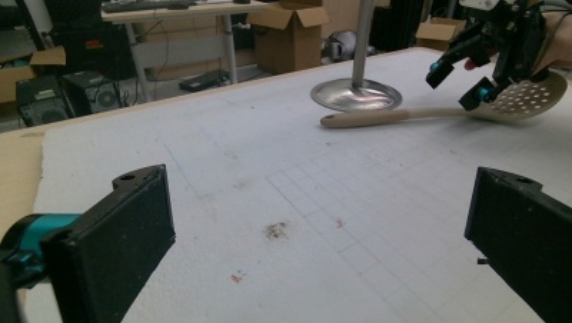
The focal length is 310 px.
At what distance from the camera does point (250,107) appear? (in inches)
about 19.2 inches
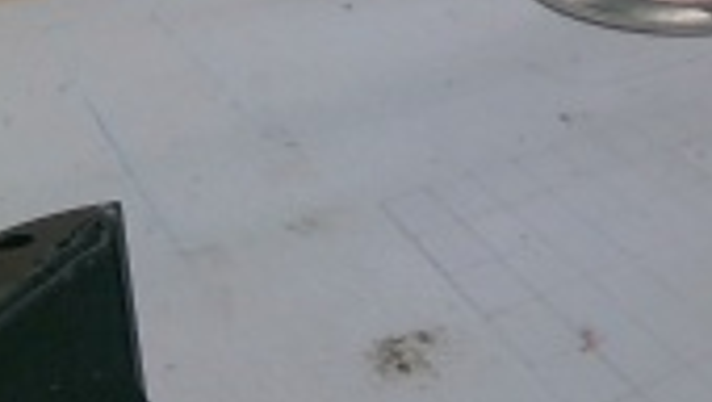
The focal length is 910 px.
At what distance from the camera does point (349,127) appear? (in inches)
about 15.1 inches
